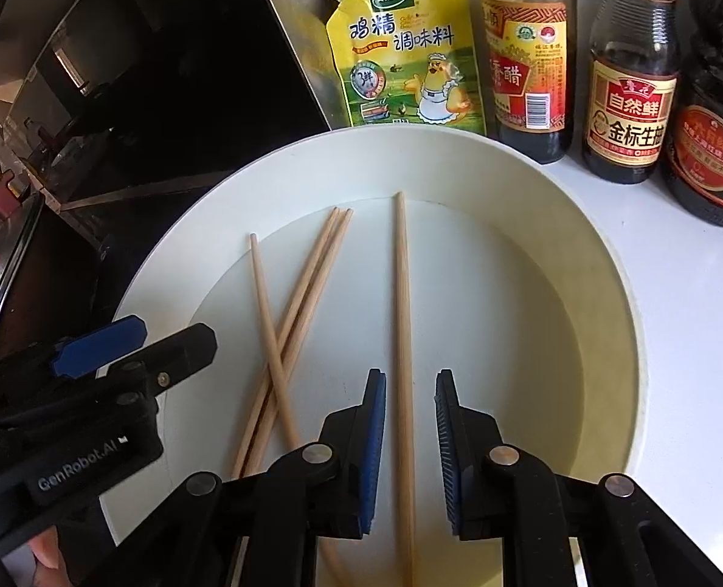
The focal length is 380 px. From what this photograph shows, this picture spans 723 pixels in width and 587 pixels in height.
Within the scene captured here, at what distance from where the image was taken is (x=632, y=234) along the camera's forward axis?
0.676 feet

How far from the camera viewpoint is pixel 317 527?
6.5cm

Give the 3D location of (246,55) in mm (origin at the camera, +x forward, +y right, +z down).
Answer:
(249, -99, -191)

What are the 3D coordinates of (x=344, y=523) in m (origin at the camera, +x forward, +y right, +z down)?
(0.065, -0.005, 0.046)

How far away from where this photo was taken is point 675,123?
17.4 centimetres

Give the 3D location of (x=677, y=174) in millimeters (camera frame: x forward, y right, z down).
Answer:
(193, 230, -91)

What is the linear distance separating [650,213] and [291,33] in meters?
0.30

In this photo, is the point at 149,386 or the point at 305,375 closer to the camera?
the point at 149,386

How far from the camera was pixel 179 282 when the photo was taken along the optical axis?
0.825ft

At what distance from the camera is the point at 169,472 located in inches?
8.03

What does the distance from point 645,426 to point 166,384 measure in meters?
0.17

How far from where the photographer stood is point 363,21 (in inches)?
9.98

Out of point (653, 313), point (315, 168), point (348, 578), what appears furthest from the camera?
point (315, 168)

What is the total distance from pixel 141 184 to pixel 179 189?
102 millimetres

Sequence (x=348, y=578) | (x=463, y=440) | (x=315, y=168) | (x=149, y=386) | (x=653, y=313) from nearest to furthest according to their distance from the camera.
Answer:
(x=463, y=440), (x=149, y=386), (x=348, y=578), (x=653, y=313), (x=315, y=168)

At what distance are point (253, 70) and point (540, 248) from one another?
0.854 feet

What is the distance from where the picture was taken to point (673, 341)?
162mm

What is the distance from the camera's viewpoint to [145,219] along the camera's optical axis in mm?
442

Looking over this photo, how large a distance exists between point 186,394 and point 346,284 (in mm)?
134

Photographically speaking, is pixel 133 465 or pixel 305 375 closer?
pixel 133 465

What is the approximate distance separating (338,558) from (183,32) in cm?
38.8

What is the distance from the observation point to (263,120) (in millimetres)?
310

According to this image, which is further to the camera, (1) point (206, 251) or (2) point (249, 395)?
(1) point (206, 251)
